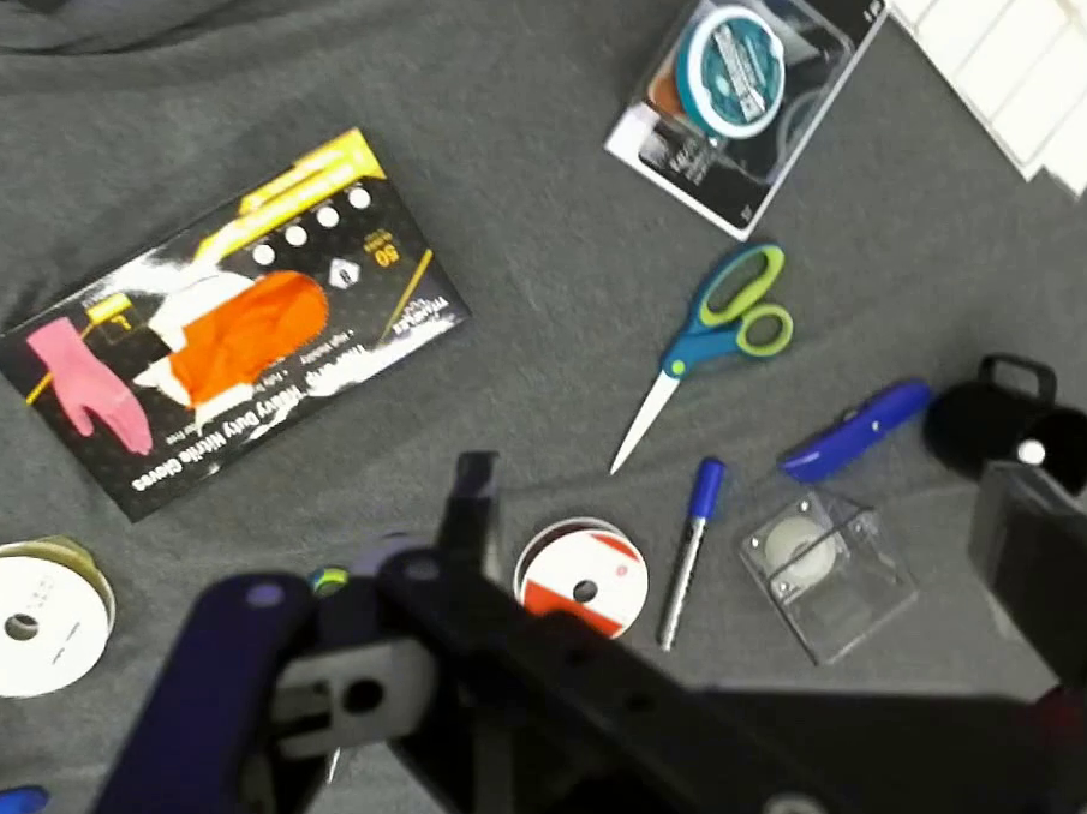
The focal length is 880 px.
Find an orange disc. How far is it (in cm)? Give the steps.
Position in the image: (585, 578)
Edges: (524, 552), (646, 592)
Size in pixels = √((646 - 524)² + (592 - 552)²) = 128 px
Real size ≈ 10.0 cm
Depth = focal length × real size / size in pixels = 880 × 10.0 / 128 = 68.8 cm
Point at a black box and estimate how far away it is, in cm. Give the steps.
Position in the image: (227, 324)
Edges: (58, 434), (414, 220)
Size in pixels = √((414 - 58)² + (434 - 220)²) = 415 px
Real size ≈ 24.1 cm
Depth = focal length × real size / size in pixels = 880 × 24.1 / 415 = 51.1 cm
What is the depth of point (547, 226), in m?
0.609
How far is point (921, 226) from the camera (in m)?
0.693
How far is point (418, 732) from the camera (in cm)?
11.5
